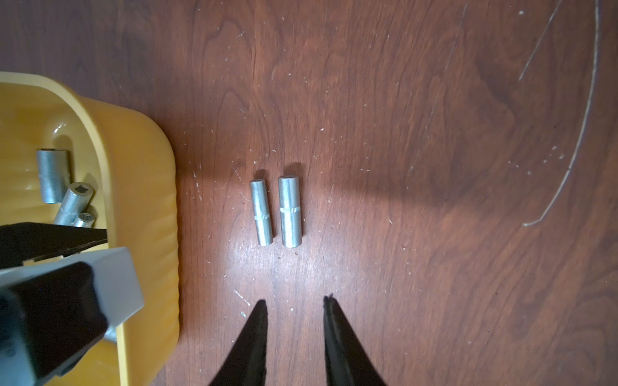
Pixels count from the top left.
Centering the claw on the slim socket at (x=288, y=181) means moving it 1.0 centimeters to the left and 2.7 centimeters up.
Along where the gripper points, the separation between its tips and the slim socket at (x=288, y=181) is 7.1 centimeters.
